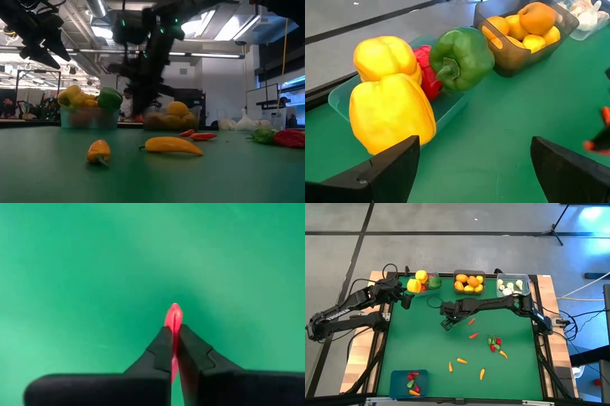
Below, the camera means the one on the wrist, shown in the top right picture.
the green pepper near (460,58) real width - 7.3 centimeters
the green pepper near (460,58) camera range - 22.5 centimeters
